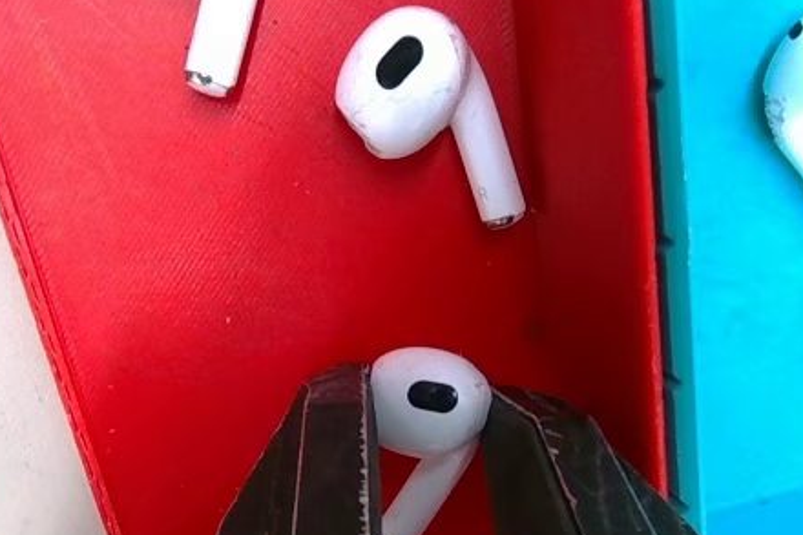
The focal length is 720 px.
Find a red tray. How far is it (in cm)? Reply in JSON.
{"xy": [216, 251], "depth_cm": 9.7}
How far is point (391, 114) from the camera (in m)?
0.089
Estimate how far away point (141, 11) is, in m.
0.089
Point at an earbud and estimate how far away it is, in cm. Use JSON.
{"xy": [411, 81], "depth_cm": 8.7}
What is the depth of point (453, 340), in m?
0.106
